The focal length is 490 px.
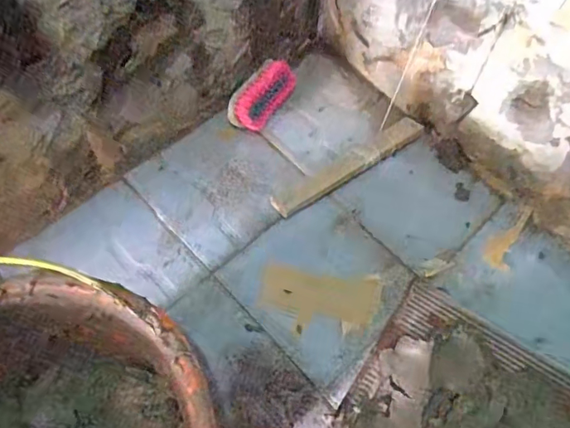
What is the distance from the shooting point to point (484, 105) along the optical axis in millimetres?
677

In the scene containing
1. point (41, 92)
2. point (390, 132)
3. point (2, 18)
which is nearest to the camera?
point (2, 18)

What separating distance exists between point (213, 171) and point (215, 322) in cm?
22.4

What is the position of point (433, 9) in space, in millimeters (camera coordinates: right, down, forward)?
(199, -274, 660)

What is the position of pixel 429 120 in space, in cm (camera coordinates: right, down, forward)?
(22.7, -14.6, 77.2)

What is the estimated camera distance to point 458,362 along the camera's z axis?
1.869 ft

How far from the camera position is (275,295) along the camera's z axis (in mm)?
631

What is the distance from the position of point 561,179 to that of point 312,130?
1.132 feet

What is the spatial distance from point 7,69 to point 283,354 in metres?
0.435

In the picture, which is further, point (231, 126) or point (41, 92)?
point (231, 126)

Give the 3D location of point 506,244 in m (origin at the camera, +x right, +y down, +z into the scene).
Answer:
(0.307, 0.042, 0.681)

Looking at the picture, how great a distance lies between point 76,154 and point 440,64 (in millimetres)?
508

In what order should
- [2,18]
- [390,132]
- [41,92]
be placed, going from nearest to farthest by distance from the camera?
[2,18], [41,92], [390,132]

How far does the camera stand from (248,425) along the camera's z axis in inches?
21.90

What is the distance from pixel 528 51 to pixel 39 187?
618mm

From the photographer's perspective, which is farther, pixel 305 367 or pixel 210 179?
pixel 210 179

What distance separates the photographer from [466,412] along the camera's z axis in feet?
1.727

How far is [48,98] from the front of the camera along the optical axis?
0.551 m

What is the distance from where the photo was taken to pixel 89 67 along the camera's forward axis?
0.564m

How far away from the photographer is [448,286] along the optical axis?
0.656 meters

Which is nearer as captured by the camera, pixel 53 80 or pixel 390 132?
pixel 53 80

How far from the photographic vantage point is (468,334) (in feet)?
1.937
